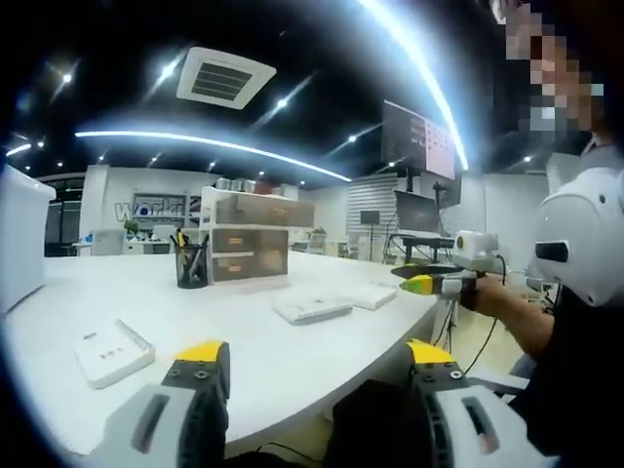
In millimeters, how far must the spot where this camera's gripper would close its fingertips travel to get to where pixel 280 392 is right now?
76

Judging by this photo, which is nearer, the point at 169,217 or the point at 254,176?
the point at 169,217

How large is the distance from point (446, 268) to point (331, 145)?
4125mm

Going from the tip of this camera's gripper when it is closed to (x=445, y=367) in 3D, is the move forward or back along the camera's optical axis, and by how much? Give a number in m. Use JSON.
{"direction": "back", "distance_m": 0.056}

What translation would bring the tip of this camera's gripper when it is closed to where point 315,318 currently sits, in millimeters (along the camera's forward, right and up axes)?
(168, 1, -54)

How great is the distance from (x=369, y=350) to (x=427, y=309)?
195mm

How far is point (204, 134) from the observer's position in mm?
2992

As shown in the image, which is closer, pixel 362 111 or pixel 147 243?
pixel 147 243

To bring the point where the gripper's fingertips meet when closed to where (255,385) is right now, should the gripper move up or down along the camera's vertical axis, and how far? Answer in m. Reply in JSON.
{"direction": "down", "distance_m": 0.069}

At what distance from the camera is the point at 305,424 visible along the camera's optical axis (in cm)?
11.9

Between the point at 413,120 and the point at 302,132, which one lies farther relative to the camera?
the point at 302,132

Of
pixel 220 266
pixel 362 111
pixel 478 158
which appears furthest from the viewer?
pixel 478 158

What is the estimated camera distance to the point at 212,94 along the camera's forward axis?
5.403 ft

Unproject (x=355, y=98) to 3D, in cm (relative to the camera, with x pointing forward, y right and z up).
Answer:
(230.9, 55.2, 209.6)

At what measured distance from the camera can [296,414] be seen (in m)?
0.12

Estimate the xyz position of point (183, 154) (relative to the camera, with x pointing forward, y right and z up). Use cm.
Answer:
(368.4, -307.1, 215.8)

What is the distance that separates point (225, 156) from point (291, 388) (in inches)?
199.71

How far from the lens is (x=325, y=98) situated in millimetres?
2363

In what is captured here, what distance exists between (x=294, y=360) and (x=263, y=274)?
378mm

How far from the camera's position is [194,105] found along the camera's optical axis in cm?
211.9

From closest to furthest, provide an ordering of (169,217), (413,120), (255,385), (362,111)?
1. (255,385)
2. (413,120)
3. (362,111)
4. (169,217)

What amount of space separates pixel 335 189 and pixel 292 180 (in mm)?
1330

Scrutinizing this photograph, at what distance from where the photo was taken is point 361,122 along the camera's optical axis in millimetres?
2924

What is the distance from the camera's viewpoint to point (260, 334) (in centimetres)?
24.1

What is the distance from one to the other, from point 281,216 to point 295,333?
383mm

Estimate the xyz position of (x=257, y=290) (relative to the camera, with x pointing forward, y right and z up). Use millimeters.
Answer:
(447, -132, -96)

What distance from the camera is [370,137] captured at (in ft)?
11.24
